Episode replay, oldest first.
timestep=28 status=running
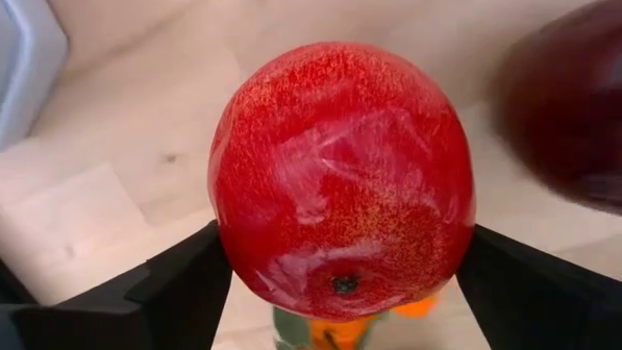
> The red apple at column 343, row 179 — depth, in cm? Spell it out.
Seven centimetres.
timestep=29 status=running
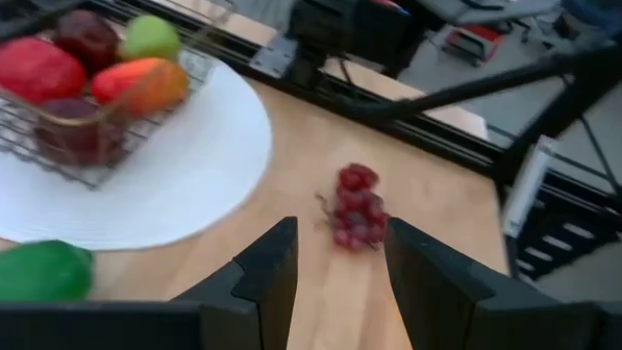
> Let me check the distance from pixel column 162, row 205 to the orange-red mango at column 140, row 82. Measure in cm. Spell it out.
Thirteen centimetres.
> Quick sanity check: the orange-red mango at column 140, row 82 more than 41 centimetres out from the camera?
No.
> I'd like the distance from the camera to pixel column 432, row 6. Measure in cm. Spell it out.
Eighty-four centimetres.
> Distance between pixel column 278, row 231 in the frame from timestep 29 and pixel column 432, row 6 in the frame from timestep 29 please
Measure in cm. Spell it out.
Ninety-two centimetres.
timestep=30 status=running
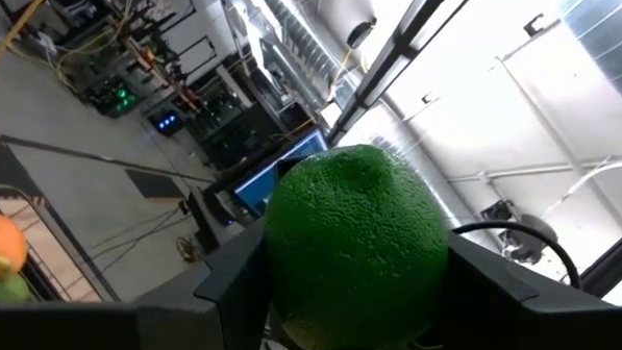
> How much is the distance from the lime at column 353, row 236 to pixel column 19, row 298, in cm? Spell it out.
Forty-nine centimetres.
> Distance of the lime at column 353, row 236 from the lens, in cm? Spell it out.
Eight centimetres.
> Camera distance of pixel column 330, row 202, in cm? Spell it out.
Eight centimetres.
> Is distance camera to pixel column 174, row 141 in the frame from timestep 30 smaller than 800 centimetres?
Yes.
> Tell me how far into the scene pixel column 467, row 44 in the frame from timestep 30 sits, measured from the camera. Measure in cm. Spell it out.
Two hundred seventy-three centimetres.
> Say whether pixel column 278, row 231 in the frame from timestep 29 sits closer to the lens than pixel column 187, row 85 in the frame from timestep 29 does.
Yes.
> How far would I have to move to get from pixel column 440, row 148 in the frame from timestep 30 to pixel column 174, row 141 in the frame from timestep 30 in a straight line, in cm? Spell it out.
Three hundred ninety-nine centimetres.
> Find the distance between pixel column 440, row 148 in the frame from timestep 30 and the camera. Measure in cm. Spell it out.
Four hundred twenty-two centimetres.
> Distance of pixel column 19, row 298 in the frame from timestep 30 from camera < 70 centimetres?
Yes.
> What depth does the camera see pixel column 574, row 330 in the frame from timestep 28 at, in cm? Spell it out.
Six centimetres.
